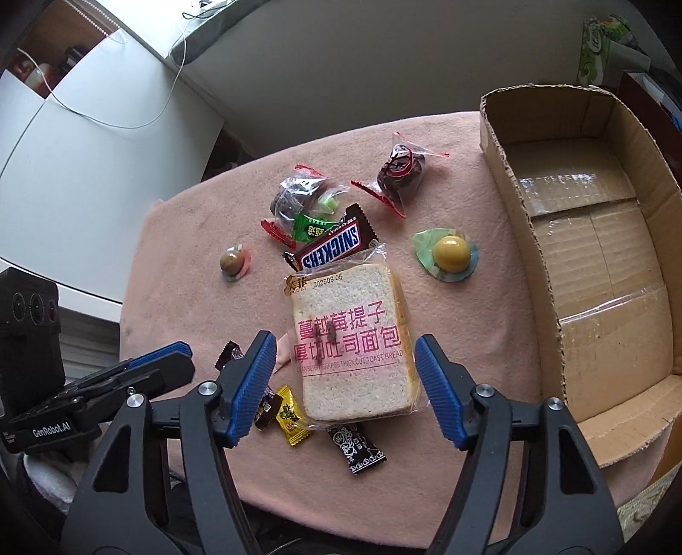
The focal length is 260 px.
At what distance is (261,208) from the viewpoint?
0.946ft

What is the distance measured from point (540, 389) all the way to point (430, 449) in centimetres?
9.0

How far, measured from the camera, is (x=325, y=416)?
0.158m

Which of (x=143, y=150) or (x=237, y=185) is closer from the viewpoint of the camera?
(x=237, y=185)

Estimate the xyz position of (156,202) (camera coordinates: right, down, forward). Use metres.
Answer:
(-0.431, -0.155, 0.483)

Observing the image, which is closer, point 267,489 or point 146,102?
point 267,489

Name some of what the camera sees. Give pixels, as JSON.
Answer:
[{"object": "cardboard box", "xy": [597, 265]}]

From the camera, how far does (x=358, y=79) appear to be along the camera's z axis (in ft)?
1.874

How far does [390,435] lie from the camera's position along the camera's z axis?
0.542 ft

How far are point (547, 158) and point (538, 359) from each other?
17.3 cm

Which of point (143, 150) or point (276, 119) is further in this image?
point (276, 119)

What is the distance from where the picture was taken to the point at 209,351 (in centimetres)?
25.7

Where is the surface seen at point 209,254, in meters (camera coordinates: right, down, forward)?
(-0.168, -0.019, 0.303)

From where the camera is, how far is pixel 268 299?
0.246 meters

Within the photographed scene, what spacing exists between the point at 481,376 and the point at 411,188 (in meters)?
0.157

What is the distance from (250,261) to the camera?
268 mm

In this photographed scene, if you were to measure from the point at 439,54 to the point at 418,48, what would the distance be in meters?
0.057

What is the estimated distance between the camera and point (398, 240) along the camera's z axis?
0.212m
